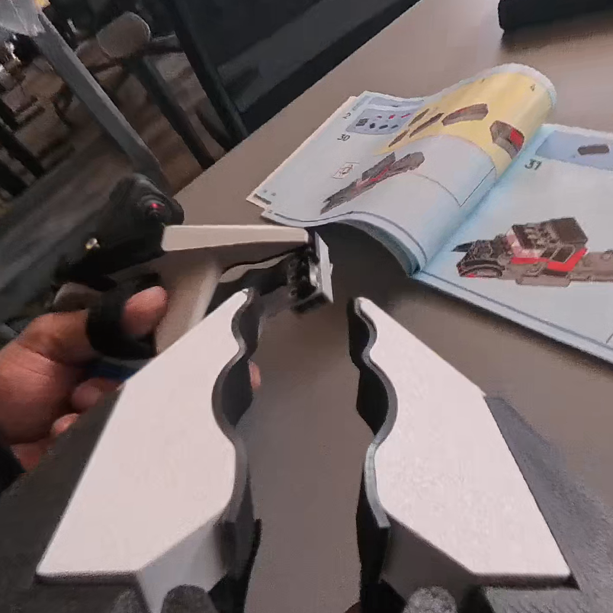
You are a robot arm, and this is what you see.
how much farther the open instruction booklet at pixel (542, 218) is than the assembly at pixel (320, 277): 6 centimetres.
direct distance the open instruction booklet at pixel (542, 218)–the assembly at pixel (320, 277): 14 centimetres.
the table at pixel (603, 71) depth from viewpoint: 30 centimetres.
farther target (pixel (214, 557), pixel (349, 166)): Pixel (349, 166).
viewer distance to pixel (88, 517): 7 centimetres.
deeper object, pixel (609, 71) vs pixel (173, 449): Pixel (609, 71).
